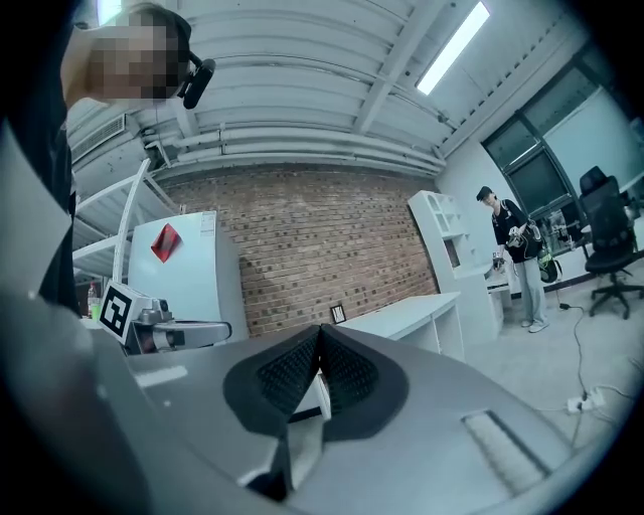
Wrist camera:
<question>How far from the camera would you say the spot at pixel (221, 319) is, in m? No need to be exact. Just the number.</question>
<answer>0.55</answer>
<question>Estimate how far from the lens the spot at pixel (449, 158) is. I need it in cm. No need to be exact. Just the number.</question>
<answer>206</answer>
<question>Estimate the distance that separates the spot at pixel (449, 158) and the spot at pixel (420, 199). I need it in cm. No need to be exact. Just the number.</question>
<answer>153</answer>
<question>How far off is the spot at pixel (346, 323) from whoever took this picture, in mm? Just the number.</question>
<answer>1195</answer>
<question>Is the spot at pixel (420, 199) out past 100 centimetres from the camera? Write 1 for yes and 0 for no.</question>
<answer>1</answer>
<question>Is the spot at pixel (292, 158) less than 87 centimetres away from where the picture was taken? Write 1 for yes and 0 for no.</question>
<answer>0</answer>
